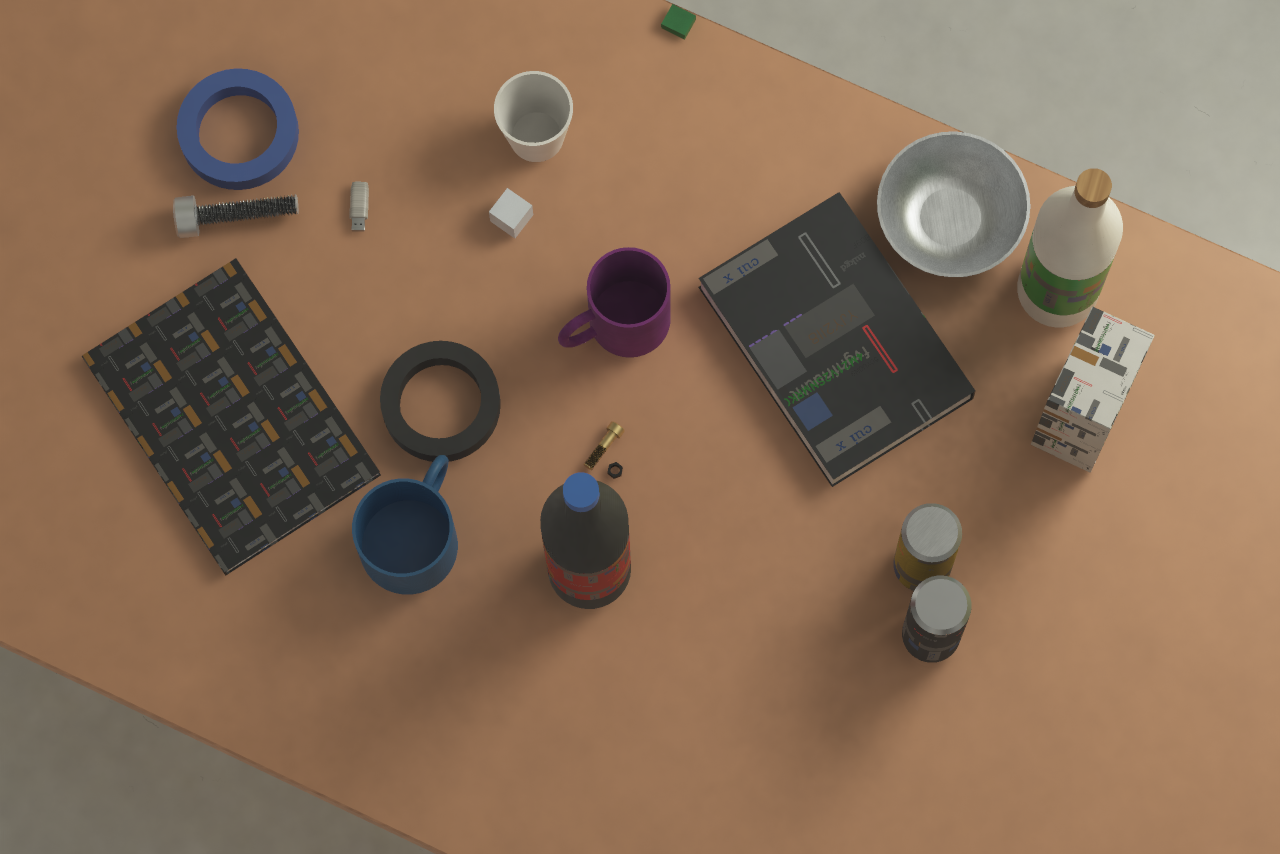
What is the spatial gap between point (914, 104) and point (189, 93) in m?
1.145

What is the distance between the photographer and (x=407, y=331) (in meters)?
3.360

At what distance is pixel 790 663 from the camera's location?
10.752ft

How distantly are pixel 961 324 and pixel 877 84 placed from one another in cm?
96.5

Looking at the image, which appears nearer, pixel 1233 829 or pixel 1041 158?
pixel 1233 829

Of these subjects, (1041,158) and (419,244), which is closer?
(419,244)

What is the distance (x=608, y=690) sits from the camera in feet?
10.737

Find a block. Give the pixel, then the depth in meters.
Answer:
(678,21), 3.422 meters

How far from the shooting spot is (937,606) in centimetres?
315.2

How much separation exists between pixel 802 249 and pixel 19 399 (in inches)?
28.94

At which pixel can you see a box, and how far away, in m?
[1091,389], 3.175 m

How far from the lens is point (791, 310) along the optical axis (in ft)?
10.928

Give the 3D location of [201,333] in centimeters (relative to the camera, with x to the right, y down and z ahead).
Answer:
(-40.4, -8.6, 334.7)

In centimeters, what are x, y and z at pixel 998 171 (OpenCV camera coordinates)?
(33.3, -23.7, 336.9)

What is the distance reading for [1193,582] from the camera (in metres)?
3.292

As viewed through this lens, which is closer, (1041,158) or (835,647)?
(835,647)

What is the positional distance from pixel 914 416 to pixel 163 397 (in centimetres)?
68.8

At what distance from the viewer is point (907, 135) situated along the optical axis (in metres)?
3.403

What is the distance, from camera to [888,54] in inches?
168.50
